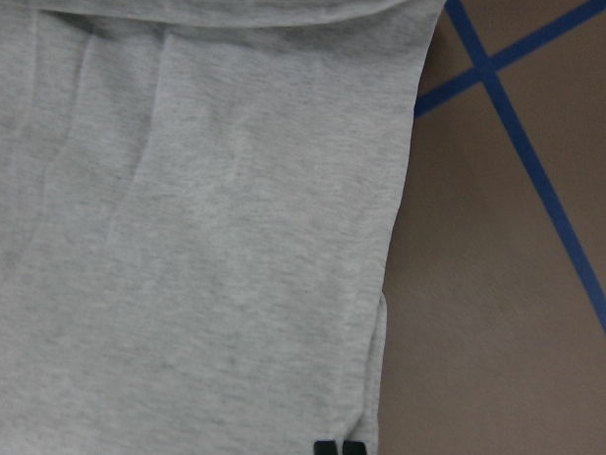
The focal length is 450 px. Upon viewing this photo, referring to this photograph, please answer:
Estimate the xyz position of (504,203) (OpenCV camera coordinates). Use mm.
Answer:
(121, -14, 273)

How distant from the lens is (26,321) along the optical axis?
231 mm

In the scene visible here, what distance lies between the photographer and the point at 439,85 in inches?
10.44

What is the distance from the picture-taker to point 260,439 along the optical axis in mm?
203

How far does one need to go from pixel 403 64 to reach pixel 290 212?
0.102 m

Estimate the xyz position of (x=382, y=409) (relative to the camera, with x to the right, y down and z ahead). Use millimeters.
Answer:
(47, 109, 273)

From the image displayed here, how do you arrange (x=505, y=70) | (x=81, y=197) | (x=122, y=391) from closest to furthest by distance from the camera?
1. (x=122, y=391)
2. (x=81, y=197)
3. (x=505, y=70)

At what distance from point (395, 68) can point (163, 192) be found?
14.2cm

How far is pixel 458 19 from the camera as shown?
263mm

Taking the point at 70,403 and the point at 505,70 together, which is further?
the point at 505,70

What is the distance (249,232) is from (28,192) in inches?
4.82

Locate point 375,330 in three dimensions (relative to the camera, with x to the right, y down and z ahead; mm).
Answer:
(36, 51, 225)

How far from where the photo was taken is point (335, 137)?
0.804ft

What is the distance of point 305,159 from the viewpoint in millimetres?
241

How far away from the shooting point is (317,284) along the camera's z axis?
0.227 meters

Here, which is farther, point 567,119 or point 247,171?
point 567,119

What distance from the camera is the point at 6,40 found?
24.1cm

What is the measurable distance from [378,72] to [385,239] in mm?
92

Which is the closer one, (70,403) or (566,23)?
(70,403)

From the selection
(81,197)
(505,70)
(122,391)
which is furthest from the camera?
(505,70)

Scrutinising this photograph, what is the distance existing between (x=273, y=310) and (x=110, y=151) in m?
0.123

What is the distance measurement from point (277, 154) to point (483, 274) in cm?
14.4

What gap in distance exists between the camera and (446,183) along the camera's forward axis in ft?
0.885
